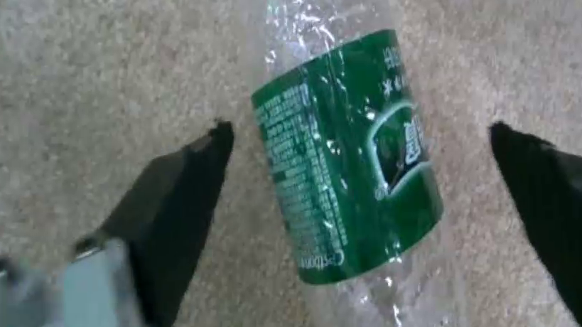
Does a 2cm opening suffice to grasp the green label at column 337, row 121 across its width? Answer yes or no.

no

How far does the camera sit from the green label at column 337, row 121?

108mm or so.

